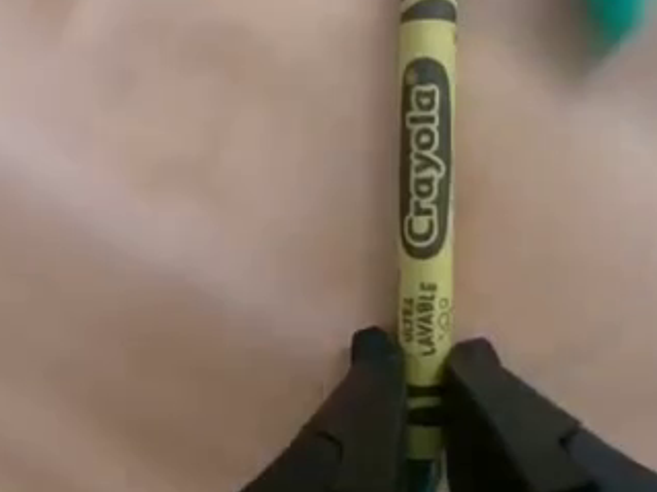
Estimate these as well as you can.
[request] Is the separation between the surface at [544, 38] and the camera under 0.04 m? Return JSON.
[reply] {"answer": false}
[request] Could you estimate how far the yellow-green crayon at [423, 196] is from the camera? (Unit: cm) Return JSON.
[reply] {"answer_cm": 9.4}
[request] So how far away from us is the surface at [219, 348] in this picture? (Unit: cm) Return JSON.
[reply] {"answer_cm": 10.4}
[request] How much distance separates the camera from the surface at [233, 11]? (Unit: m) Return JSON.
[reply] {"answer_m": 0.098}
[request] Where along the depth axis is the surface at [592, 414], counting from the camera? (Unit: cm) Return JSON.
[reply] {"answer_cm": 9.8}
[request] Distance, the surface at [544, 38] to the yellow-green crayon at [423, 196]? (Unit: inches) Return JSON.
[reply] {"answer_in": 1.1}
